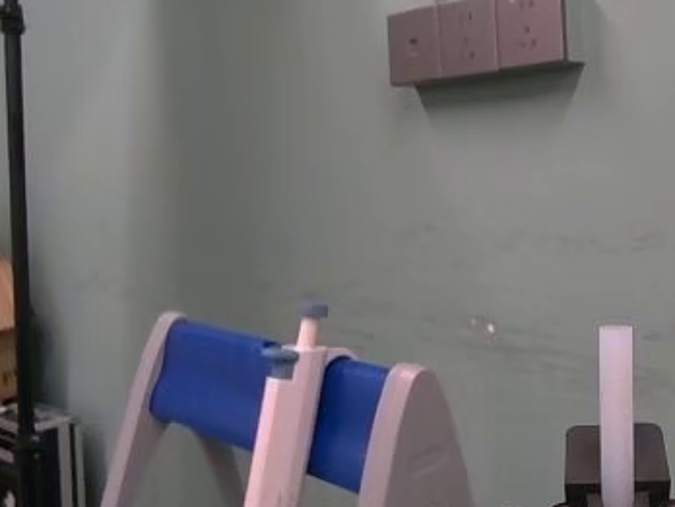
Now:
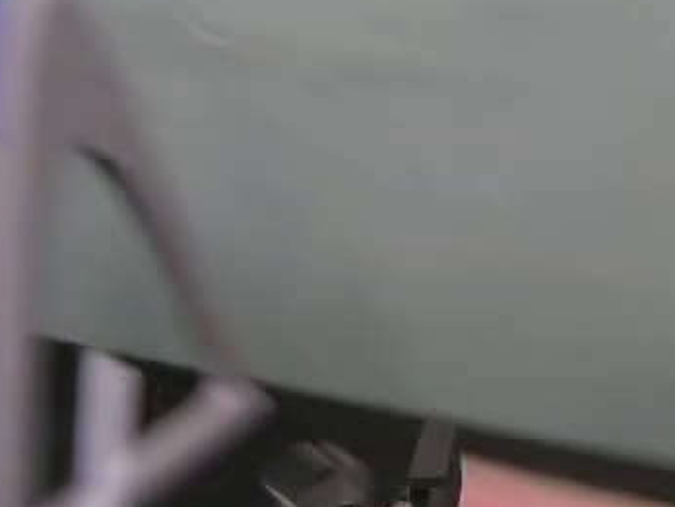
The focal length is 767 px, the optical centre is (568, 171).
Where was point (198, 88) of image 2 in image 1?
[482, 378]
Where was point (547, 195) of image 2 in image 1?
out of view
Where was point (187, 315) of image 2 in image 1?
out of view
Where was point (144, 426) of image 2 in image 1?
out of view
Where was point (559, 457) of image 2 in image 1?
out of view
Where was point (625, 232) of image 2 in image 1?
out of view
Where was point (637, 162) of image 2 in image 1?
out of view
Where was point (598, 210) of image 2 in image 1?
out of view
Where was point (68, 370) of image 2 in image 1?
out of view
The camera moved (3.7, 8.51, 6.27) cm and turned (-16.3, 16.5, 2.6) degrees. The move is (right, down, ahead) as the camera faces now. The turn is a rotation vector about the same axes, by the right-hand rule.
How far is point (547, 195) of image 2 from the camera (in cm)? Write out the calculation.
Match in image 1: out of view, so can't triangulate
Depth by eye ≈ 69.6 cm
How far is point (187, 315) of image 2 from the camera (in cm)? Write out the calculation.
Match in image 1: out of view, so can't triangulate
Depth by eye ≈ 44.4 cm
